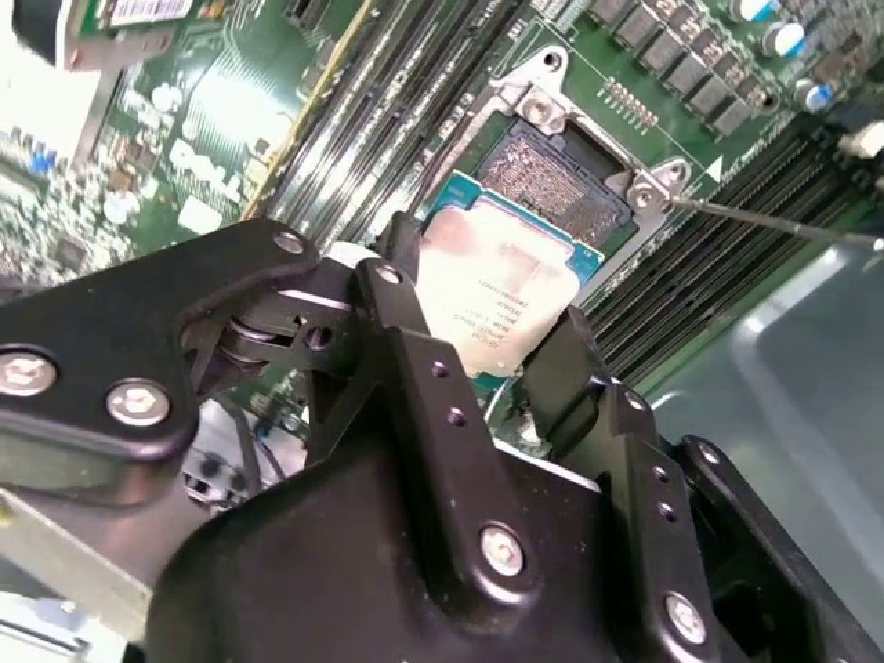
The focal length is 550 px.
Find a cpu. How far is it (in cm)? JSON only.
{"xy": [503, 290], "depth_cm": 14.2}
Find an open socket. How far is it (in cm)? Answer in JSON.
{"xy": [553, 174], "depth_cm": 18.1}
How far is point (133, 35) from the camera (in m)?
0.129
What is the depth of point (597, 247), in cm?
19.6
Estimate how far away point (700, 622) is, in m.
0.067
